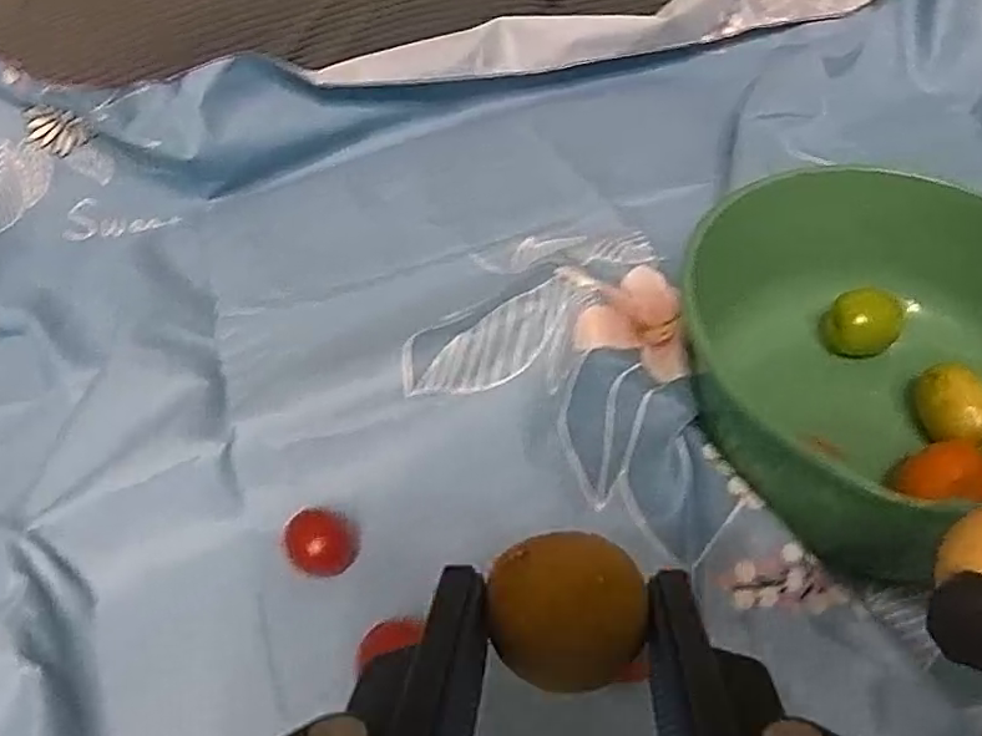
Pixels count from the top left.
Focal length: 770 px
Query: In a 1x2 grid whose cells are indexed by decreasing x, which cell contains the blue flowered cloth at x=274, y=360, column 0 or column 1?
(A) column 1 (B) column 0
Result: (A)
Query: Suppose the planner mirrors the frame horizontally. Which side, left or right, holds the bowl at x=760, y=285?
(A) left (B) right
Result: (A)
